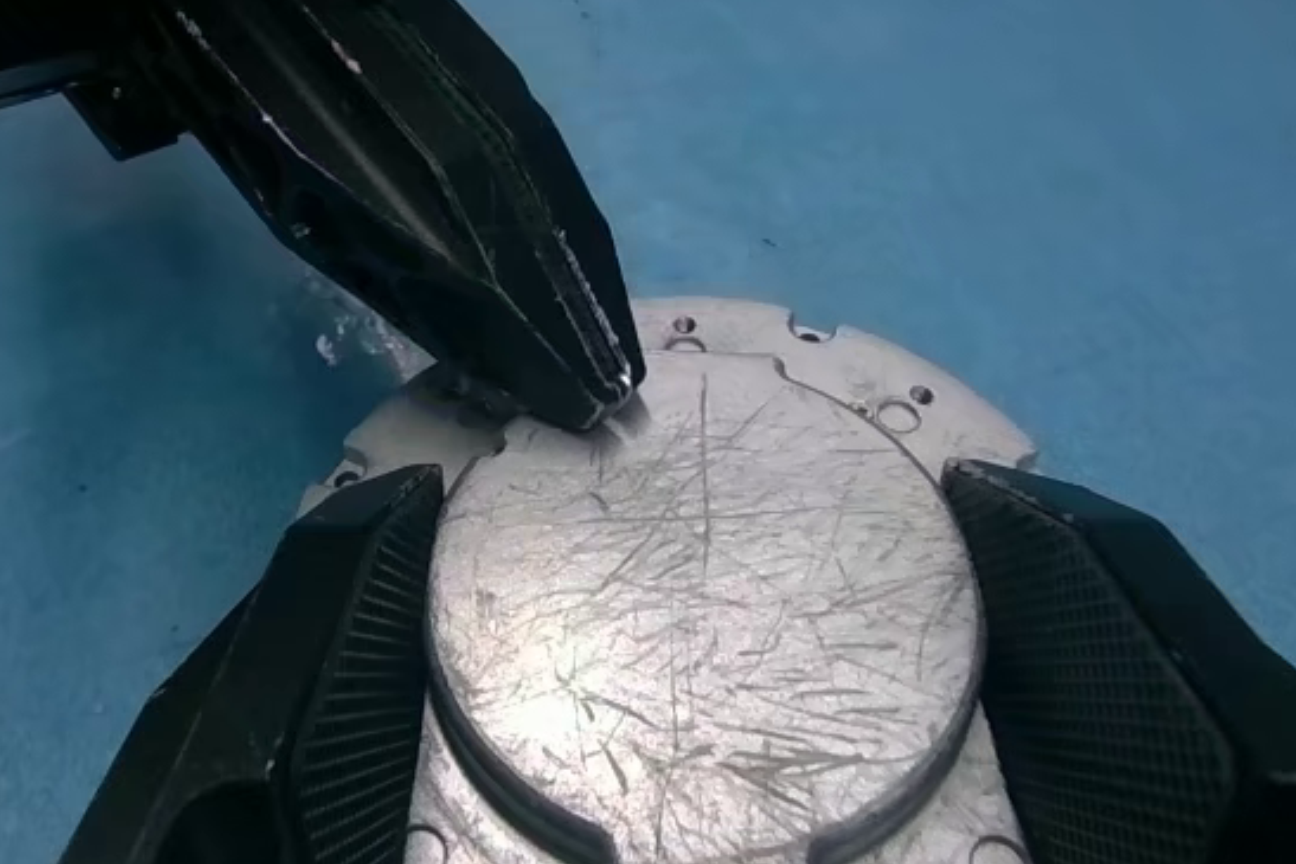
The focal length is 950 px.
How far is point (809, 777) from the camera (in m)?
0.079
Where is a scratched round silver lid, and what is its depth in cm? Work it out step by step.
Pixel: (707, 602)
Edge pixels: (431, 615), (976, 621)
Size in pixels = sqrt((976 - 431)^2 + (621 - 615)^2) = 545 px
True size ≈ 5.1 cm
Depth = focal length * true size / size in pixels = 950 * 5.1 / 545 = 8.9 cm
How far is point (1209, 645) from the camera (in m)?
0.066
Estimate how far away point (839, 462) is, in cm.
10.0
